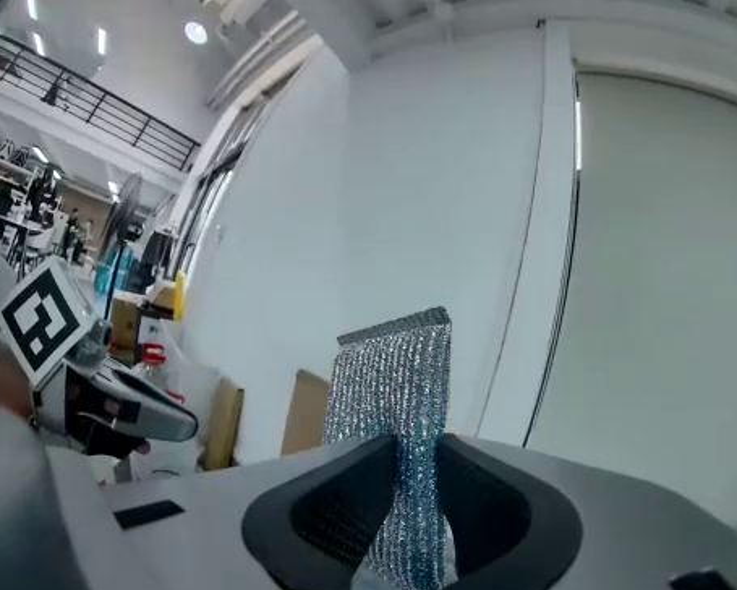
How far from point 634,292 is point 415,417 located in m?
0.807

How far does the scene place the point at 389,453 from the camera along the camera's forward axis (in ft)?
0.303

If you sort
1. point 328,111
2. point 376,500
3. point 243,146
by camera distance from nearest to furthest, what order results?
1. point 376,500
2. point 328,111
3. point 243,146

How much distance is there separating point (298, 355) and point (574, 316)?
90.5 centimetres

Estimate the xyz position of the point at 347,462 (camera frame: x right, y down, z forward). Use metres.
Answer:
(-0.009, 0.056, 0.074)

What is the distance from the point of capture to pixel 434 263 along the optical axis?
25.76 inches

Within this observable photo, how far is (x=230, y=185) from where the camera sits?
1930 millimetres

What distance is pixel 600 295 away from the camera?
1.657 ft

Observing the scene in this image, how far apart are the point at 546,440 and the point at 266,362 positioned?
1032 millimetres

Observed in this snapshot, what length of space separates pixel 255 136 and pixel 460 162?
2.112m

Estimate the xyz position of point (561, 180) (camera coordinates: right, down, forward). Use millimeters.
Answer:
(470, -307, 473)

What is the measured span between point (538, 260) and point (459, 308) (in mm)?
225

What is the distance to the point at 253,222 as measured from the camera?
140.7 centimetres

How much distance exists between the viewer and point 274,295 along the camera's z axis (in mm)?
1061

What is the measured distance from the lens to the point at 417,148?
0.823 metres

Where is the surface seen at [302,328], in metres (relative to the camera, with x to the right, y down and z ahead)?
(-0.242, 0.118, 0.896)

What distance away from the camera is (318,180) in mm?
1118

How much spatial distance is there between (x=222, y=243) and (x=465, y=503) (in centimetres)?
192.3

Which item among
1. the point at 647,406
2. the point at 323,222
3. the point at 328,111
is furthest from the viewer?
the point at 328,111

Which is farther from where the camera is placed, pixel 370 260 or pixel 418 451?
pixel 370 260

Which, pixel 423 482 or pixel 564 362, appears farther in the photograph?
pixel 564 362

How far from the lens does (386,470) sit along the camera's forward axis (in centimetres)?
8.9

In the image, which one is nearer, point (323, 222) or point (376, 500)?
point (376, 500)
